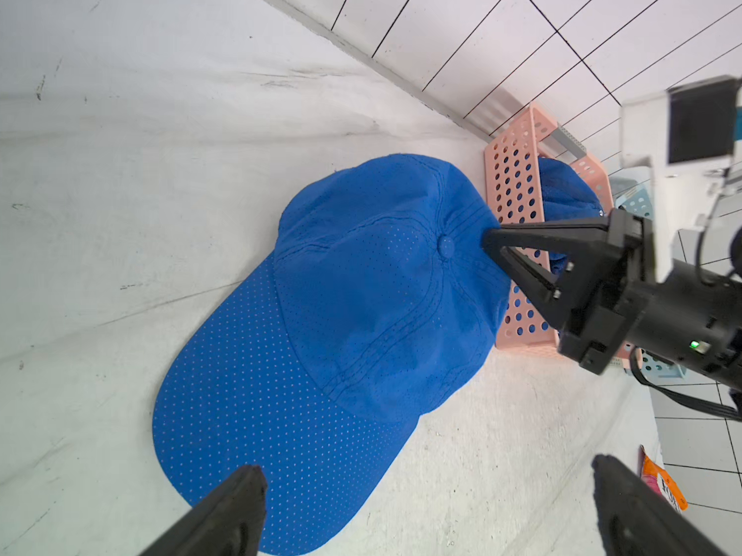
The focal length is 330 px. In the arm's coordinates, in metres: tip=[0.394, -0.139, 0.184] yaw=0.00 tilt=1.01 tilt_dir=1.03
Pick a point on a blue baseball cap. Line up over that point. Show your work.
Blue baseball cap: pixel (279, 407)
Spot straight below the gripper: (255, 443)
Error right in the picture ~ 0.010 m
Error up in the picture ~ 0.020 m
Picture right, in the arm's axes = (cos(yaw), sin(yaw)) = (cos(0.00), sin(0.00)) = (1.000, 0.000)
Picture up, in the arm's axes = (-sin(yaw), cos(yaw)) = (0.000, 1.000)
Move = error right * picture right + error up * picture up = 0.010 * (1.000, 0.000) + 0.020 * (0.000, 1.000) = (0.010, 0.020) m
Goal = tip + move = (0.394, -0.139) + (0.010, 0.020) = (0.404, -0.119) m
Distance to move = sqrt(0.010**2 + 0.020**2) = 0.022 m
Lined up before moving (within 0.02 m)? 0.022 >= 0.02, so no
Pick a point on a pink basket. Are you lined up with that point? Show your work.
Pink basket: pixel (513, 191)
Spot straight below the gripper: (255, 443)
Error right in the picture ~ 0.243 m
Error up in the picture ~ 0.253 m
Picture right, in the arm's axes = (cos(yaw), sin(yaw)) = (cos(0.00), sin(0.00)) = (1.000, 0.000)
Picture up, in the arm's axes = (-sin(yaw), cos(yaw)) = (0.000, 1.000)
Move = error right * picture right + error up * picture up = 0.243 * (1.000, 0.000) + 0.253 * (0.000, 1.000) = (0.243, 0.253) m
Goal = tip + move = (0.394, -0.139) + (0.243, 0.253) = (0.637, 0.114) m
Distance to move = sqrt(0.243**2 + 0.253**2) = 0.351 m
Lined up (within 0.02 m)? 0.351 >= 0.02, so no
